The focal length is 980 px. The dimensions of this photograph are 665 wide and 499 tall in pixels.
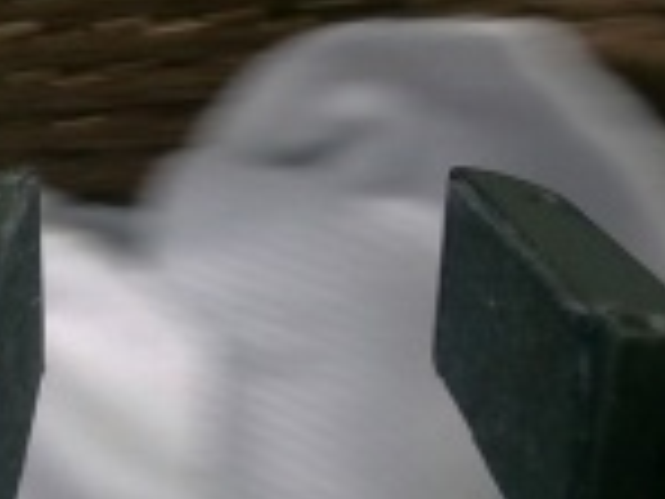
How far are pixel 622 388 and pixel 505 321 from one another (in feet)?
0.056

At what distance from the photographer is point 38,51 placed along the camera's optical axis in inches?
7.95

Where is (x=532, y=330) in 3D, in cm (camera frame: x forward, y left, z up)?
(8.8, -1.7, -0.7)

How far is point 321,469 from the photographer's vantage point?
7.32 inches

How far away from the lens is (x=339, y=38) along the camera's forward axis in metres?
0.172

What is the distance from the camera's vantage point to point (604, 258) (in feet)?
0.294

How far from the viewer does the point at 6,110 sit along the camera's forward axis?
218 millimetres

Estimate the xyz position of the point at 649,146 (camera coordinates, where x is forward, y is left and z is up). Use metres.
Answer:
(0.173, -0.052, 0.018)

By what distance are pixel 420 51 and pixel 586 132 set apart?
3.0 cm

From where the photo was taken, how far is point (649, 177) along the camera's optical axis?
0.569ft

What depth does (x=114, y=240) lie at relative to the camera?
227mm

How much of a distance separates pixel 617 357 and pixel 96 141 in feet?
0.530

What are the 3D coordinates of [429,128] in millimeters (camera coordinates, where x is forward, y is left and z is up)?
(177, -16, 22)

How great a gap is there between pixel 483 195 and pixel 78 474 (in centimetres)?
11.7

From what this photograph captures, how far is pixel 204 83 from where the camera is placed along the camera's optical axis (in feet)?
0.648

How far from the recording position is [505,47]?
16.3 cm
